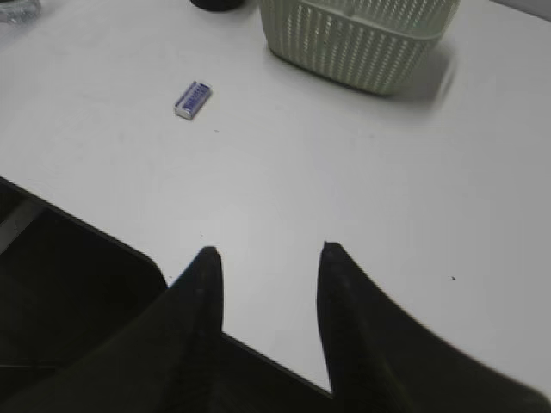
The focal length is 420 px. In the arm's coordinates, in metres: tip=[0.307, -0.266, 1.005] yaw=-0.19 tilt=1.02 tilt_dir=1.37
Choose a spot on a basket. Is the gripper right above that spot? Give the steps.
Basket: pixel (353, 39)
Spot straight below the gripper: (266, 400)
Error right in the picture ≈ 0.087 m
Error up in the picture ≈ 0.311 m
Picture right, in the arm's axes = (cos(yaw), sin(yaw)) = (cos(-0.19), sin(-0.19)) = (0.982, -0.189)
Picture up, in the arm's axes = (-sin(yaw), cos(yaw)) = (0.189, 0.982)
Move = error right × picture right + error up × picture up = 0.087 × (0.982, -0.189) + 0.311 × (0.189, 0.982) = (0.144, 0.289) m
Target = tip + move = (0.307, -0.266) + (0.144, 0.289) = (0.451, 0.023) m
Distance to move = √(0.144² + 0.289²) = 0.323 m
Lined up (within 0.02 m)? 0.323 ≥ 0.02, so no
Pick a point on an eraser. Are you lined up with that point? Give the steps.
Eraser: pixel (193, 98)
Spot straight below the gripper: (266, 400)
Error right in the picture ≈ -0.076 m
Error up in the picture ≈ 0.289 m
Picture right, in the arm's axes = (cos(yaw), sin(yaw)) = (cos(-0.19), sin(-0.19)) = (0.982, -0.189)
Picture up, in the arm's axes = (-sin(yaw), cos(yaw)) = (0.189, 0.982)
Move = error right × picture right + error up × picture up = -0.076 × (0.982, -0.189) + 0.289 × (0.189, 0.982) = (-0.020, 0.298) m
Target = tip + move = (0.307, -0.266) + (-0.020, 0.298) = (0.287, 0.032) m
Distance to move = √((-0.020)² + 0.298²) = 0.299 m
Lined up (within 0.02 m)? 0.299 ≥ 0.02, so no
